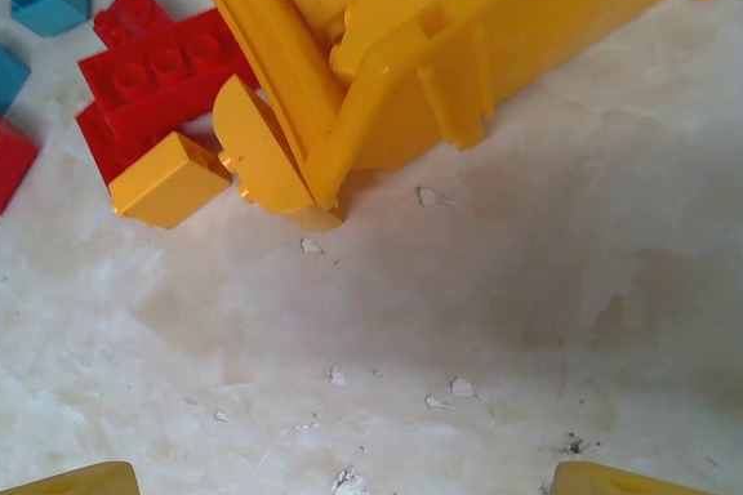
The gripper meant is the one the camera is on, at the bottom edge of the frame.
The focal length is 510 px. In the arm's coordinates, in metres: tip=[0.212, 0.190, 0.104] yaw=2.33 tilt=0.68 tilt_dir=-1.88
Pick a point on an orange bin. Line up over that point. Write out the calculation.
Orange bin: pixel (470, 45)
Where the gripper would land: (441, 426)
Gap right in the image ≈ 0.022 m
Gap up in the image ≈ 0.100 m
Image right, in the arm's axes = (cos(yaw), sin(yaw)) = (cos(2.33), sin(2.33)) = (-0.688, 0.725)
Image up, in the arm's axes = (-sin(yaw), cos(yaw)) = (-0.725, -0.688)
Move = gap right × image right + gap up × image up = 0.022 × (-0.688, 0.725) + 0.100 × (-0.725, -0.688) = (-0.088, -0.053) m
Target = tip + move = (0.212, 0.190) + (-0.088, -0.053) = (0.124, 0.137) m
Length of the move = √((-0.088)² + (-0.053)²) = 0.103 m
Lined up already (within 0.02 m)? 0.103 ≥ 0.02, so no
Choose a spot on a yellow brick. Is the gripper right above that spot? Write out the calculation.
Yellow brick: pixel (170, 177)
Where the gripper would land: (441, 426)
Gap right in the image ≈ -0.099 m
Gap up in the image ≈ 0.096 m
Image right, in the arm's axes = (cos(yaw), sin(yaw)) = (cos(2.33), sin(2.33)) = (-0.688, 0.725)
Image up, in the arm's axes = (-sin(yaw), cos(yaw)) = (-0.725, -0.688)
Move = gap right × image right + gap up × image up = -0.099 × (-0.688, 0.725) + 0.096 × (-0.725, -0.688) = (-0.001, -0.138) m
Target = tip + move = (0.212, 0.190) + (-0.001, -0.138) = (0.211, 0.052) m
Length of the move = √((-0.001)² + (-0.138)²) = 0.138 m
Lined up (within 0.02 m)? 0.138 ≥ 0.02, so no
